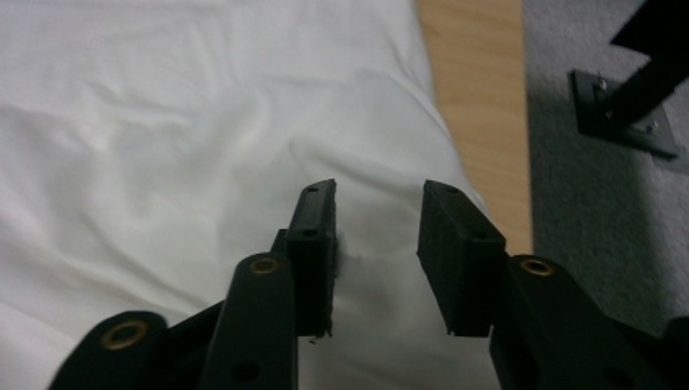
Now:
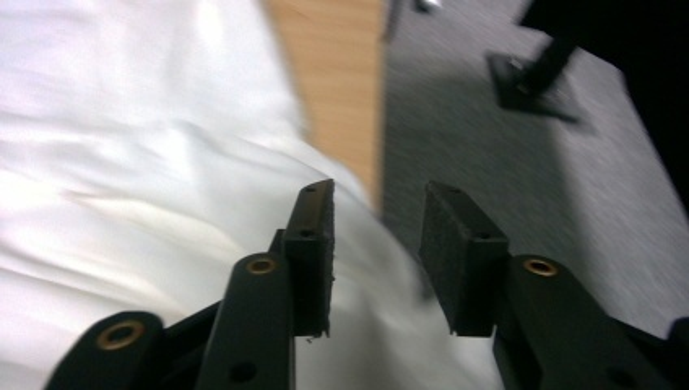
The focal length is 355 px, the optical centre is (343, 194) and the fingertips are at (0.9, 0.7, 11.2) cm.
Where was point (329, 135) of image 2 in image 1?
[479, 181]
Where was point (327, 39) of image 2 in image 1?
[466, 64]
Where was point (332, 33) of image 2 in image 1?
[471, 56]
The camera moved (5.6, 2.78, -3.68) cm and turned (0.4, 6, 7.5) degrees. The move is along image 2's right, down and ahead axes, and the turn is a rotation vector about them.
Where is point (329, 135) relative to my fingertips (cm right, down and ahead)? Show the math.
Same point in image 1: (479, 181)
Lens distortion: small
Corrected for the turn = (479, 181) rotated by (-0.4, -6, -7.5) degrees = (435, 169)
Parallax in x = 435 - 329 = 106 px
Pixels from centre = 435 - 343 = 92 px
Depth = (focal length * move right - pixels from centre * move ahead) / parallax = (355 * 5.6 - 92 * (-3.68)) / 106 = (1988 - (-338.56)) / 106 = 2326.56 / 106 = 21.9 cm
Right of the camera = (x - centre x) * depth / focal length = (329 - 343) * 21.9 / 355 = -0.9 cm
Down from the camera = (y - centre y) * depth / focal length = (135 - 194) * 21.9 / 355 = -3.6 cm
Offset = (right, down, depth) - fingertips = (-0.9, -3.6, 21.9) - (0.9, 0.7, 11.2) = (-1.8, -4.3, 10.7) cm
If I closed now, would that point be between the fingertips? no
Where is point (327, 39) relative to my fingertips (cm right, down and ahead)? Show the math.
Same point in image 1: (466, 64)
Lens distortion: small
Corrected for the turn = (466, 64) rotated by (-0.4, -6, -7.5) degrees = (408, 58)
Parallax in x = 408 - 327 = 81 px
Pixels from centre = 408 - 343 = 65 px
Depth = (focal length * move right - pixels from centre * move ahead) / parallax = (355 * 5.6 - 65 * (-3.68)) / 81 = (1988 - (-239.2)) / 81 = 2227.2 / 81 = 27.5 cm
Right of the camera = (x - centre x) * depth / focal length = (327 - 343) * 27.5 / 355 = -1.2 cm
Down from the camera = (y - centre y) * depth / focal length = (39 - 194) * 27.5 / 355 = -12.0 cm
Offset = (right, down, depth) - fingertips = (-1.2, -12.0, 27.5) - (0.9, 0.7, 11.2) = (-2.1, -12.7, 16.3) cm
If I closed now, would that point be between the fingertips? no
